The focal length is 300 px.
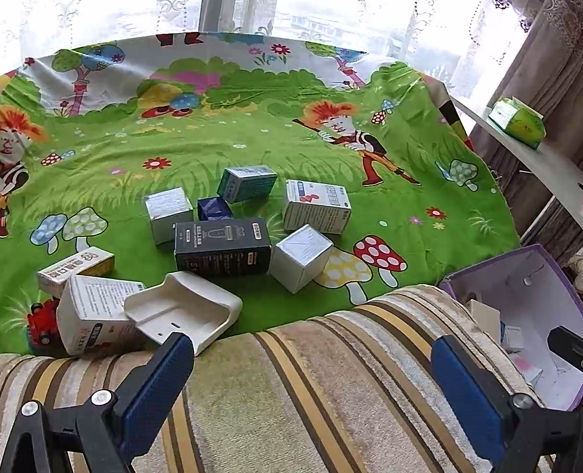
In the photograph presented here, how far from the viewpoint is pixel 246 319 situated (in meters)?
0.24

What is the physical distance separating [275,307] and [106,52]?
62.0 centimetres

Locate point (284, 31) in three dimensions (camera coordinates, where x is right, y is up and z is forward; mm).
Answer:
(-25, 501, 606)

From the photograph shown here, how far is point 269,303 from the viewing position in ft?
0.85

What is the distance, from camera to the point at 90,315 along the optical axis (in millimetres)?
149

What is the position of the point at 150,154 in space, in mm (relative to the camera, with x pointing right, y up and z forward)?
(-206, 121, 391)

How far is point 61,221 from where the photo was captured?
0.27m

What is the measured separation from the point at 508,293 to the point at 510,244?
12.8cm

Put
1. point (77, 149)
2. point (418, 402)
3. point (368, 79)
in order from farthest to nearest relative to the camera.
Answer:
1. point (368, 79)
2. point (77, 149)
3. point (418, 402)

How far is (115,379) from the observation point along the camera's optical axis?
135mm

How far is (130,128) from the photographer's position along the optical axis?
44.0cm

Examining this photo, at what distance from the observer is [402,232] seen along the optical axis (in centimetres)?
35.9

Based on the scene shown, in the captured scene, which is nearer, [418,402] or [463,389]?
[463,389]

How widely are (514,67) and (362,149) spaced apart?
2.535 feet

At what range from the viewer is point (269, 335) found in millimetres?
196

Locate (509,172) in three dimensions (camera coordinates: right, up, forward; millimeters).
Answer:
(915, 288, 1000)

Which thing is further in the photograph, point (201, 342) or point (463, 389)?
point (201, 342)

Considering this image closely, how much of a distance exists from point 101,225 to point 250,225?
176mm

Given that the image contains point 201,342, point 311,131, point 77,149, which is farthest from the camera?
point 311,131

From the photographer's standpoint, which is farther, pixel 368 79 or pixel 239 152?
pixel 368 79

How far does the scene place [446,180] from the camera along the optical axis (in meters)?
0.44

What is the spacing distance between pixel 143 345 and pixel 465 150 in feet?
1.81

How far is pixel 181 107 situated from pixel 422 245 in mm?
476
